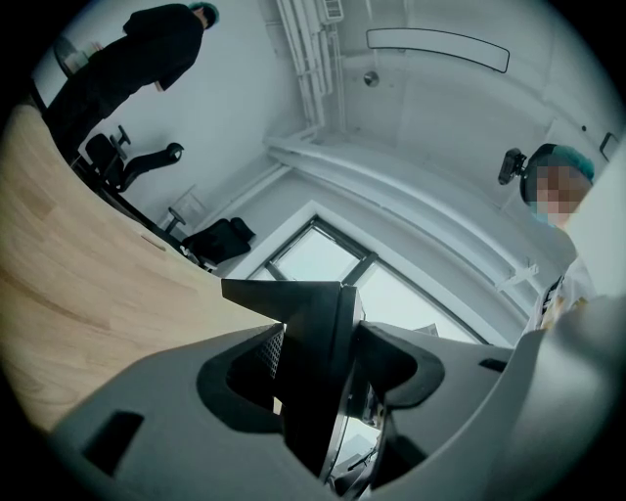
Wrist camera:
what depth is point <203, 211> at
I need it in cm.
I'd estimate 176.4 cm.
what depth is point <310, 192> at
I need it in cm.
I'd estimate 183.5 cm.
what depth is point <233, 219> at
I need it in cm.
I'd estimate 156.9 cm.
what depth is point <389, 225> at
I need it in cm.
I'd estimate 138.7 cm.
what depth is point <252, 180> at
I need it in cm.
I'd estimate 183.5 cm.
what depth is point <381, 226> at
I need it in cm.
I'd estimate 140.1 cm.
